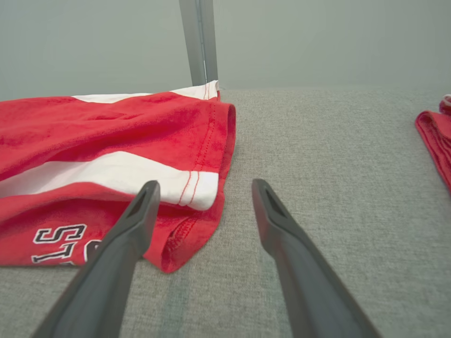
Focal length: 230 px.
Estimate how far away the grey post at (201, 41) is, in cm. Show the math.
Real size ≈ 7.3 cm
Opposite edges: (185, 43), (215, 41)
Apparent size = sqrt((215 - 185)^2 + (43 - 41)^2) = 30 px
Depth = focal length * real size / apparent size = 230 * 7.3 / 30 = 56.0 cm
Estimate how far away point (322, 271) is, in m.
0.065
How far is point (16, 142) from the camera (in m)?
0.183
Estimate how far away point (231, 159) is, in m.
0.192
